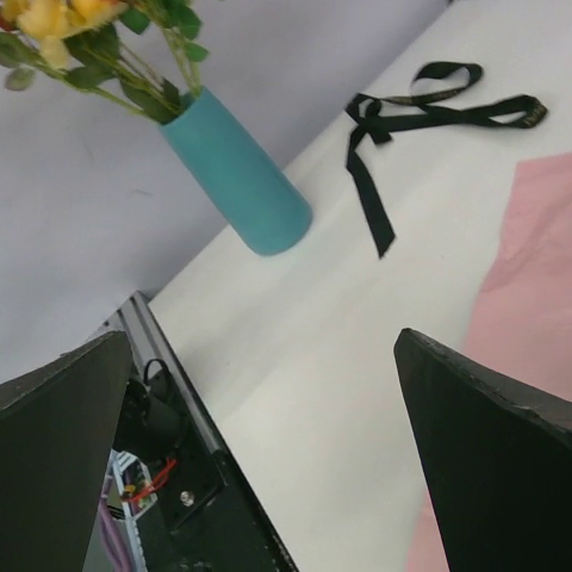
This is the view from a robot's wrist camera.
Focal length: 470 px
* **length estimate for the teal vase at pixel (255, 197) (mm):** 210
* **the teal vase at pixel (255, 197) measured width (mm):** 84
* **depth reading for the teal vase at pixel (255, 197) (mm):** 556
